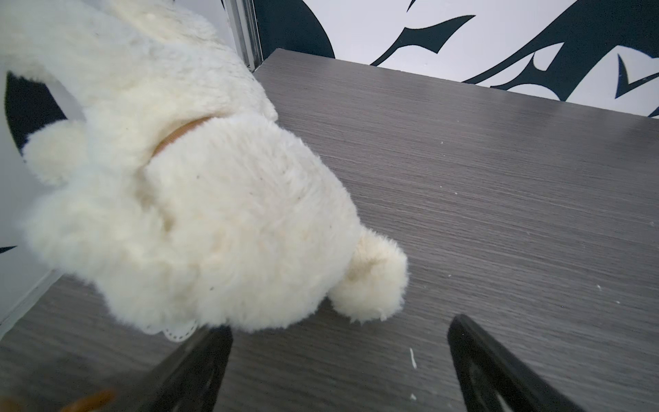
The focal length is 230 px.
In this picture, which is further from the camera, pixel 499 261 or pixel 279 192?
pixel 499 261

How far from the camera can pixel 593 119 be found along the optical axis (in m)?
0.332

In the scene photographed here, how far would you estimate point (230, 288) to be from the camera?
0.268ft

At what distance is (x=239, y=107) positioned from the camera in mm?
144

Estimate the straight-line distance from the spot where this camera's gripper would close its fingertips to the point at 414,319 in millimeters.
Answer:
87

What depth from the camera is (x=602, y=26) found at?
30.9 cm

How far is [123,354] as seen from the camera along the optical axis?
13.6 cm

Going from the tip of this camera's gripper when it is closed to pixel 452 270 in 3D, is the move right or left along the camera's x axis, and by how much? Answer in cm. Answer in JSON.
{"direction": "right", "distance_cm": 9.3}

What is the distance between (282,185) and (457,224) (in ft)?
0.576

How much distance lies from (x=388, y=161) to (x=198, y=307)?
21.5cm

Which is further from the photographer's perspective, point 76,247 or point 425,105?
point 425,105

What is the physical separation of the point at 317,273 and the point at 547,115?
0.417 m

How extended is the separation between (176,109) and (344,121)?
0.203 m

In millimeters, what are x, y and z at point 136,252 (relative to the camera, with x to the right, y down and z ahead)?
(-63, 16, 73)

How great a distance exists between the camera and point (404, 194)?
224 millimetres

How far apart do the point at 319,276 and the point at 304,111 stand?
0.812 feet

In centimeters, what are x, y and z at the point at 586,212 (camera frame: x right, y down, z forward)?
(24.8, 1.2, 22.6)

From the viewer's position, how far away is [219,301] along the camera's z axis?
0.082 m

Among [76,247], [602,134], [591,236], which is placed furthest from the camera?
[602,134]

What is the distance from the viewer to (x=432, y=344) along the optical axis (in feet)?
0.490

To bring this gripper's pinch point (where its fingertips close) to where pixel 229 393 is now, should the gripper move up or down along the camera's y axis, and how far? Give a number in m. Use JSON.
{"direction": "down", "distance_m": 0.052}

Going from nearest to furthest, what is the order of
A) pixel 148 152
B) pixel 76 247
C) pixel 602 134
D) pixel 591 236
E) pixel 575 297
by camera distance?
pixel 76 247 → pixel 148 152 → pixel 575 297 → pixel 591 236 → pixel 602 134

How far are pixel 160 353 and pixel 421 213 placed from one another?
0.213 m

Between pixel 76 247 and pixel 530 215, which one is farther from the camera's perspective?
pixel 530 215

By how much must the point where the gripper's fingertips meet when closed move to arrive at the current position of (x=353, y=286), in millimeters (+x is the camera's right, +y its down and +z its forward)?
(13, 2, 53)

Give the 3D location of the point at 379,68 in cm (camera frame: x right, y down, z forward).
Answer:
(7.7, -20.6, 38.7)

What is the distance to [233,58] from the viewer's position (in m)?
0.178
